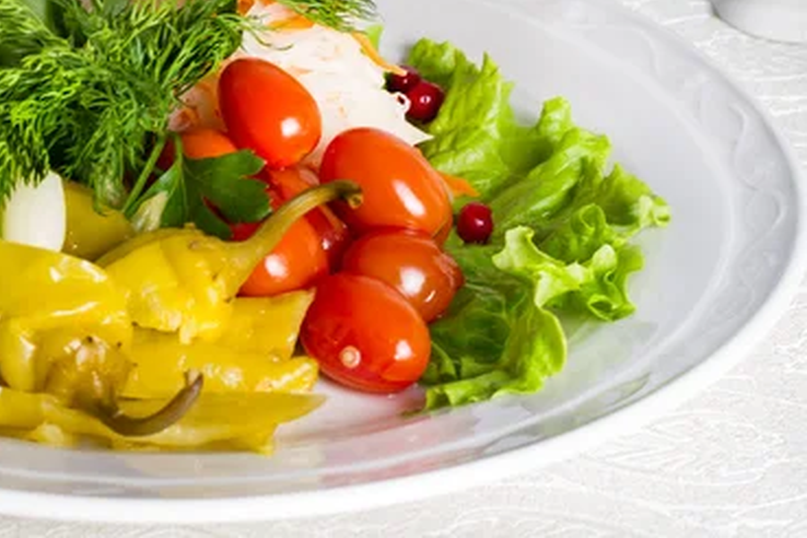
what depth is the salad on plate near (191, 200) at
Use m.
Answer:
Approx. 0.596 m
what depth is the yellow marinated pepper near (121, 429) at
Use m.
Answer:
Approx. 0.535 m
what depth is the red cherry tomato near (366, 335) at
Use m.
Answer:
Approx. 0.571 m
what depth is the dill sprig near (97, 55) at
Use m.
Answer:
Approx. 0.603 m
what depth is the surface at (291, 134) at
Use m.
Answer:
Approx. 0.606 m
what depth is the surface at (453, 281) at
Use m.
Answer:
Approx. 0.602 m
